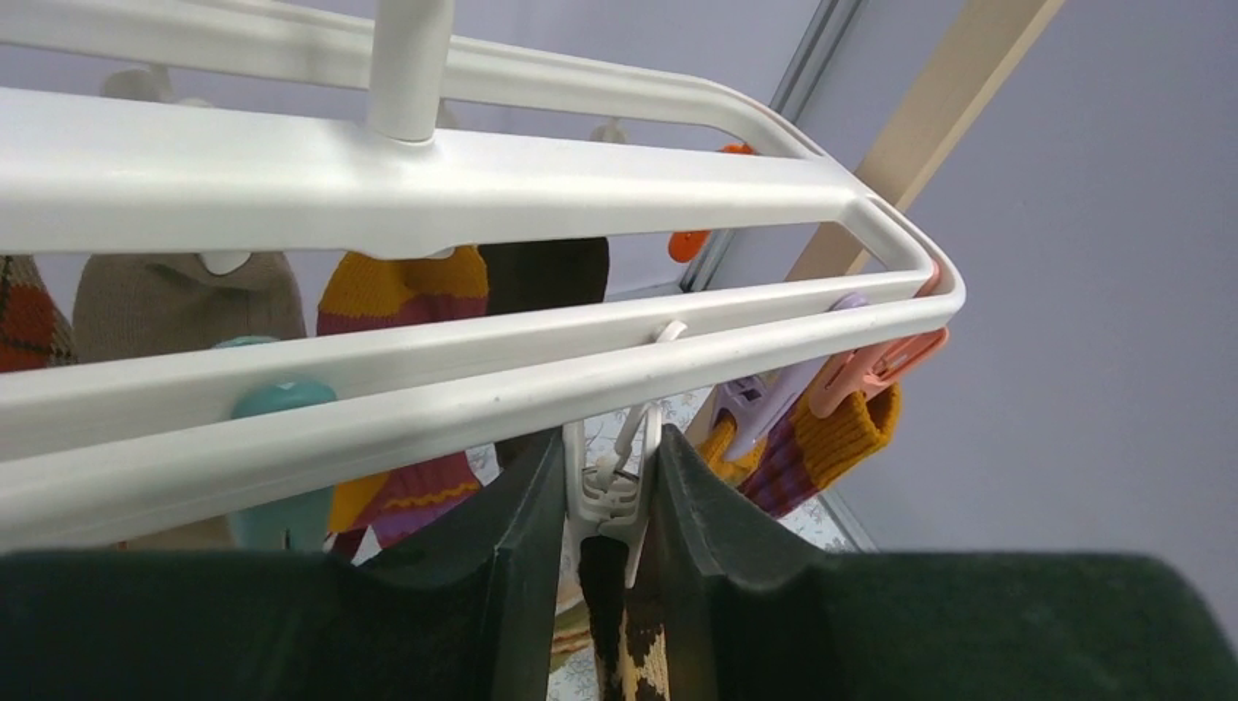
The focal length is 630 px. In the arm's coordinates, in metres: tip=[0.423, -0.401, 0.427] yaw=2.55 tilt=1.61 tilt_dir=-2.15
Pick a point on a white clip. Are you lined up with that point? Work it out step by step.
White clip: at (608, 488)
Going straight down, the gripper lands at: (613, 436)
Offset right in the picture ≈ -0.001 m
Offset up in the picture ≈ -0.015 m
Picture right, in the arm's axes = (cos(yaw), sin(yaw)) = (cos(2.55), sin(2.55)) = (-0.830, 0.558)
Picture up, in the arm's axes = (-sin(yaw), cos(yaw)) = (-0.558, -0.830)
Move = offset right × picture right + offset up × picture up = -0.001 × (-0.830, 0.558) + (-0.015) × (-0.558, -0.830) = (0.009, 0.012) m
Goal = tip + move = (0.423, -0.401) + (0.009, 0.012) = (0.432, -0.389) m
Length of the move = √(0.009² + 0.012²) = 0.015 m
Lined up (within 0.02 m)? 0.015 < 0.02, so yes
